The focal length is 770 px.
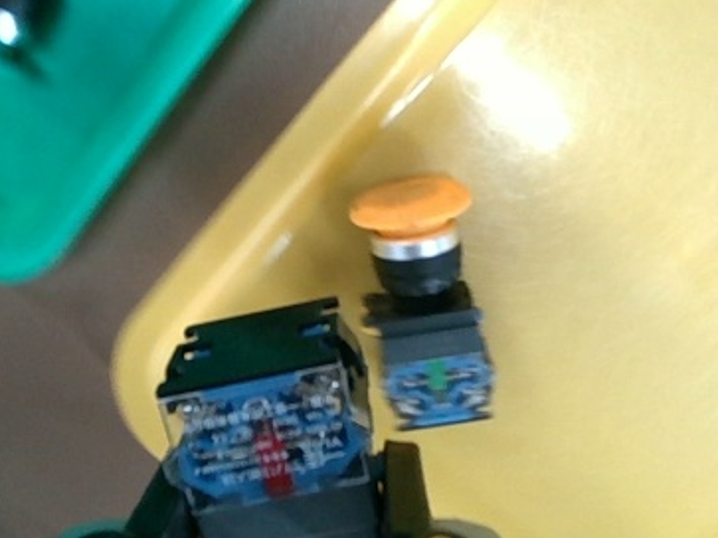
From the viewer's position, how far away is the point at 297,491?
14.1cm

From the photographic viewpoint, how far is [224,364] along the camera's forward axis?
0.14 m

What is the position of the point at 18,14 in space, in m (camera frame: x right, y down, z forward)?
(-0.104, -0.077, 0.225)

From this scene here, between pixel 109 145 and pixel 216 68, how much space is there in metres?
0.04

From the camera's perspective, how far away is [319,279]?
0.898ft

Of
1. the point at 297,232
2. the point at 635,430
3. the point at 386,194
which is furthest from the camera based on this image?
the point at 635,430

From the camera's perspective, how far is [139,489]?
0.985 ft

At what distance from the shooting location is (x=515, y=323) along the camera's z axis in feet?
0.91

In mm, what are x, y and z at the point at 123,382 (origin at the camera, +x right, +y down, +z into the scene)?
(-78, 37, 256)

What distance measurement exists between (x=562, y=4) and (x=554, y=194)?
63 mm

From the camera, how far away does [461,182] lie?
0.25 m

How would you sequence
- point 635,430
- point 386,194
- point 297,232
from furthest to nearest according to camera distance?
point 635,430 > point 297,232 > point 386,194

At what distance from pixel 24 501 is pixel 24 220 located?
0.12 m

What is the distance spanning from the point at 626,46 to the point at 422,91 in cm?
6.8

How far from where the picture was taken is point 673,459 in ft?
0.95

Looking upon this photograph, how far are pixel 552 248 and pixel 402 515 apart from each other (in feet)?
0.51

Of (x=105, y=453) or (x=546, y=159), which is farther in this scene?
(x=105, y=453)

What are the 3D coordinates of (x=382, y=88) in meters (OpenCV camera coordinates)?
(0.007, -0.055, 0.228)

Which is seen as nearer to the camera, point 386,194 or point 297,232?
point 386,194

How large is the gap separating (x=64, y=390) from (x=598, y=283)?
0.20m

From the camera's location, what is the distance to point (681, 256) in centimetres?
26.7

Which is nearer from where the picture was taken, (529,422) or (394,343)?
(394,343)

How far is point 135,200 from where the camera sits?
26.6 cm
